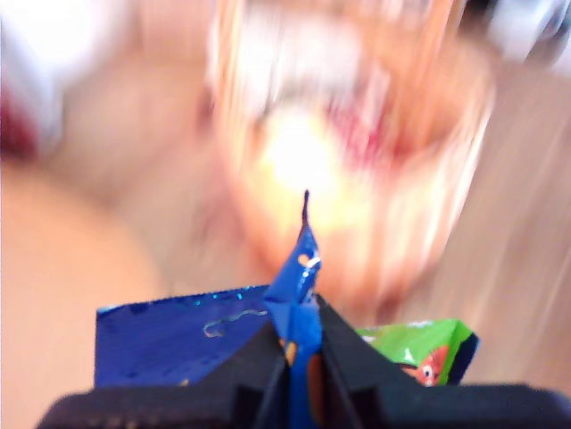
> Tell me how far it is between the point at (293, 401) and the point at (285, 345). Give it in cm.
about 1.3 cm
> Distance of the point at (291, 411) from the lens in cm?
about 9.4 cm
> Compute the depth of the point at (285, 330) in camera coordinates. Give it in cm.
about 9.2 cm
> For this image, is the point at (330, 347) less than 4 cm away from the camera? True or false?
false
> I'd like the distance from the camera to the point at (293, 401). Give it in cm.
about 9.3 cm
